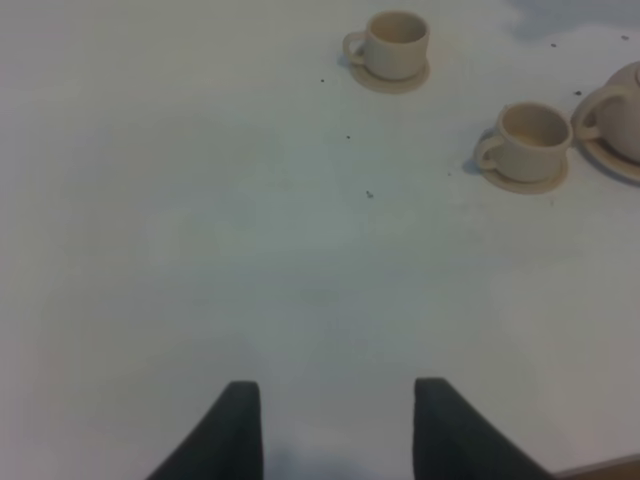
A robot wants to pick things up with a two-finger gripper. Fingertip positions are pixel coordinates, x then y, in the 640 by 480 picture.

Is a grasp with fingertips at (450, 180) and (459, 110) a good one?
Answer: No

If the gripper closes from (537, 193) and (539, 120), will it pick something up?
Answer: Yes

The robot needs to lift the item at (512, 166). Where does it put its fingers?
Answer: [[476, 139], [576, 166]]

